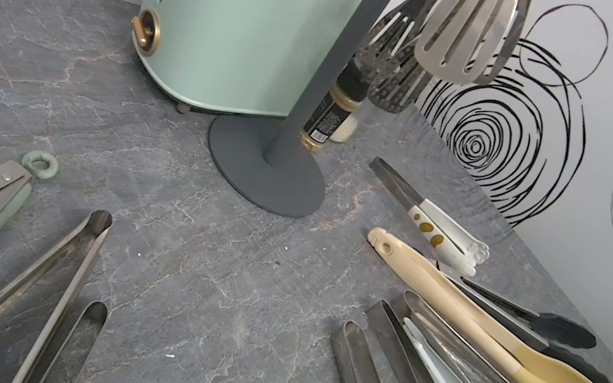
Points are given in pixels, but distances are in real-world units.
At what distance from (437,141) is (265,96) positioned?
42.8cm

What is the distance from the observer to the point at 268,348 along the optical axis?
12.01 inches

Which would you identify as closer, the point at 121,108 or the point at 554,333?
the point at 121,108

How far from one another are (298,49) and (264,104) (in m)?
0.066

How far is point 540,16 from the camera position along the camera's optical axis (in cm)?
75.2

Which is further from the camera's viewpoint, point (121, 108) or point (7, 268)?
point (121, 108)

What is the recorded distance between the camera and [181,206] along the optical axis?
0.341 meters

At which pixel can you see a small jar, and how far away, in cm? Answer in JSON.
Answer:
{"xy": [340, 110], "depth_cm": 48.3}

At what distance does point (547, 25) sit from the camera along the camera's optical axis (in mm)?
744

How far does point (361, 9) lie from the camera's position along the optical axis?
348 mm

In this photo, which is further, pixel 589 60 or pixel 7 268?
pixel 589 60

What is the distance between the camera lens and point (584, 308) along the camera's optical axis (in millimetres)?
702

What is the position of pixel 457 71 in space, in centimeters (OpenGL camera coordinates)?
(9.2, 7.1, -28.2)

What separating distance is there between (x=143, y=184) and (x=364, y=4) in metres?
0.222

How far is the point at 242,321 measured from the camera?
0.306 meters

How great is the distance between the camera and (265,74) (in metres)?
0.420

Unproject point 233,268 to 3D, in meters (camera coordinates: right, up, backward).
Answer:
(-0.060, -0.058, -0.332)

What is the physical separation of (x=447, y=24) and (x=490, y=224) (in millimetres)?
461
